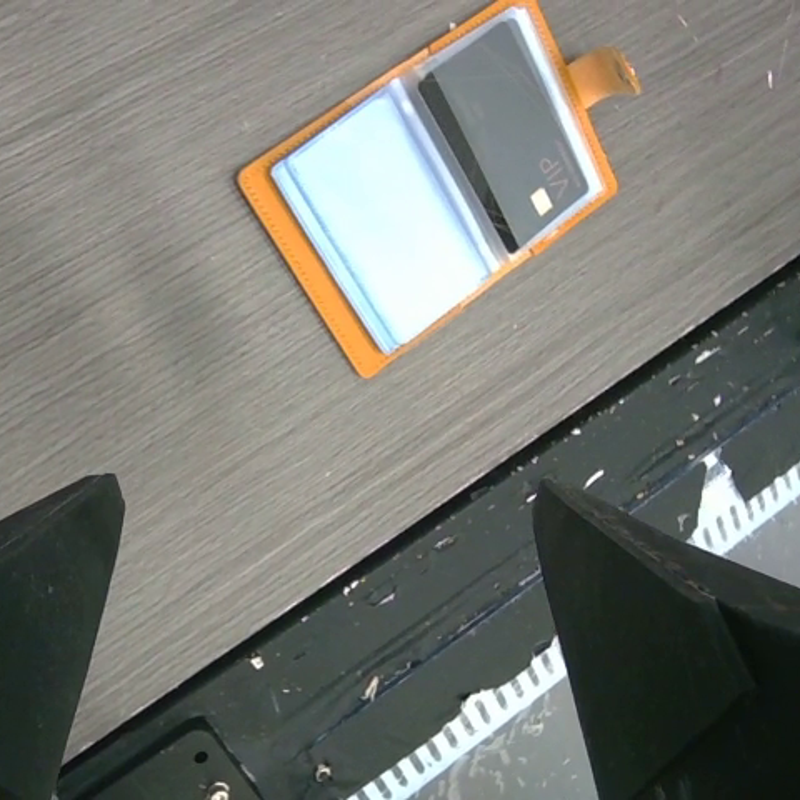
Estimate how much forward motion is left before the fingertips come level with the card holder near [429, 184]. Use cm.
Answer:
Still 18.8cm.
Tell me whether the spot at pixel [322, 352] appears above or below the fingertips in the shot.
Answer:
In the shot, the spot at pixel [322, 352] is above the fingertips.
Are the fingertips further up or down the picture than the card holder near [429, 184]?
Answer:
In the picture, the fingertips appear further down.
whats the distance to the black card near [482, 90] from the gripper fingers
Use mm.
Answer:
It's 232mm.
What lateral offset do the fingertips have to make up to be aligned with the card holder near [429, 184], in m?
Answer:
Should be 0.043m to the right.
